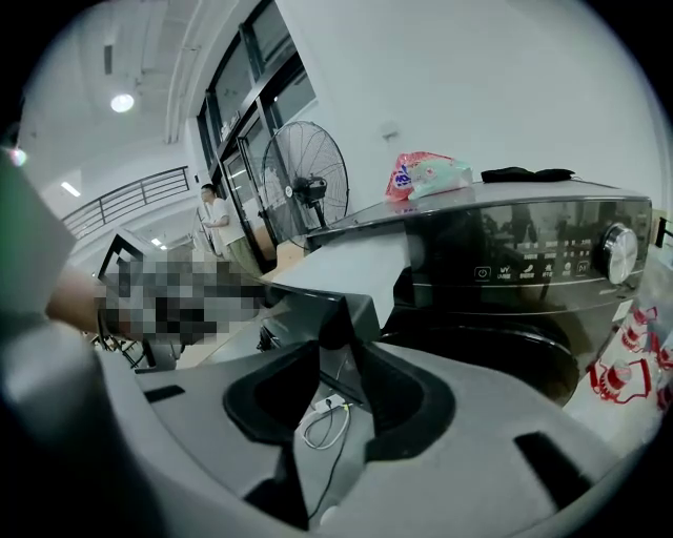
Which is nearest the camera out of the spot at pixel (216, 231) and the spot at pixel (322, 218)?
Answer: the spot at pixel (322, 218)
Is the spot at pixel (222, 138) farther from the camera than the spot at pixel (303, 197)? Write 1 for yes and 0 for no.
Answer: 1
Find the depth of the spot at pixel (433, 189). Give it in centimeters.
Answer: 33 centimetres
